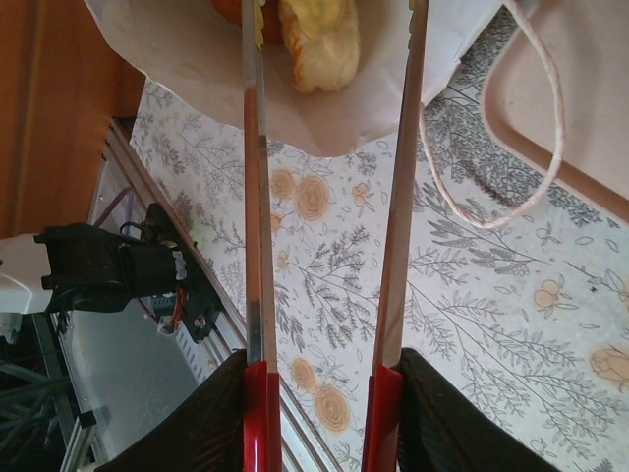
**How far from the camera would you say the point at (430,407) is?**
Maybe 6.5 cm.

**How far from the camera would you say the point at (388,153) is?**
Maybe 27.8 cm.

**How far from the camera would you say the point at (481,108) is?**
Maybe 21.9 cm.

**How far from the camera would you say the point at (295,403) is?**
Maybe 35.5 cm.

